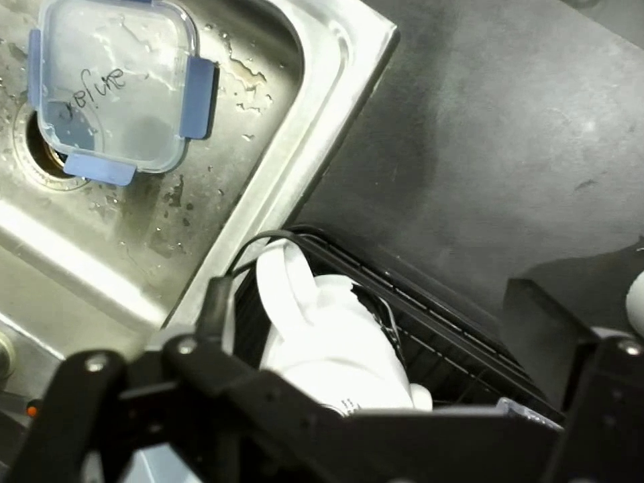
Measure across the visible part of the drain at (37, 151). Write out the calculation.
Real span ≈ 9.5 cm
Opposite edges: (15, 122), (66, 189)
Apparent span = √((66 - 15)² + (189 - 122)²) = 84 px
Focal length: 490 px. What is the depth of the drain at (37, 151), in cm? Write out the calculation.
Distance from the camera = focal length · real span / apparent span = 490 · 9.5 / 84 = 55.4 cm
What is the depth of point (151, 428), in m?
0.11
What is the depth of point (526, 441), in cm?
8.7
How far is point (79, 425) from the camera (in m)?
0.09
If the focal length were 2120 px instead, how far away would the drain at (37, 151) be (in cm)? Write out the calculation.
Distance from the camera = focal length · real span / apparent span = 2120 · 9.5 / 84 = 239.8 cm
